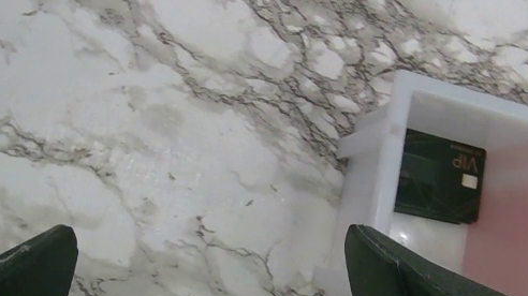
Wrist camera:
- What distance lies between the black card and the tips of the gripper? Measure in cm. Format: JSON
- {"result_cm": 23.4}
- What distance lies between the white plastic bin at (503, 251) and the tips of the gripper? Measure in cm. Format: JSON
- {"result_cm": 23.8}
